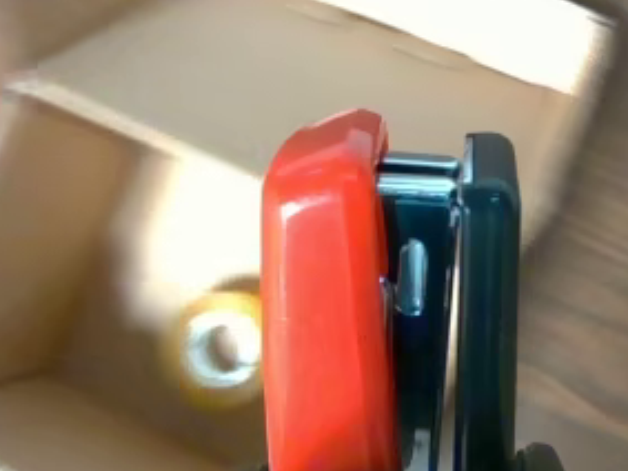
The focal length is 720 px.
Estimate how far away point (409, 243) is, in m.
0.075
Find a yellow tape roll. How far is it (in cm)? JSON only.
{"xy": [211, 347], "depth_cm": 35.4}
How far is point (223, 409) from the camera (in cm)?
35.6
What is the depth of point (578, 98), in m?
0.336
